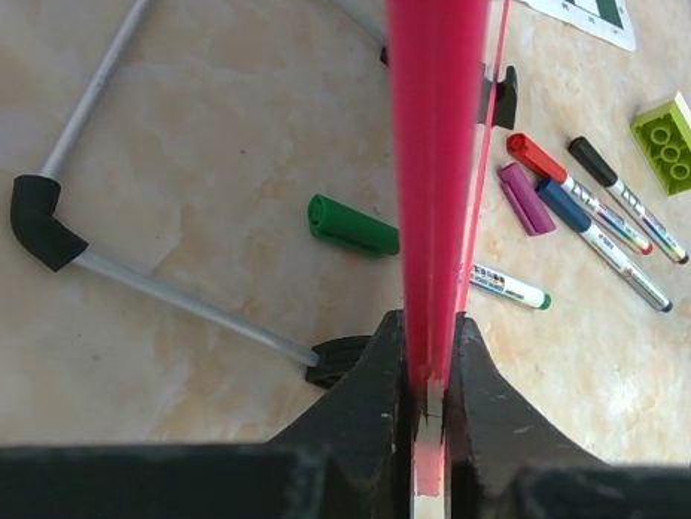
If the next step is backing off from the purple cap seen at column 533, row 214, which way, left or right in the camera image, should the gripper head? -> left
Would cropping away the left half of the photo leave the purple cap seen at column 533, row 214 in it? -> yes
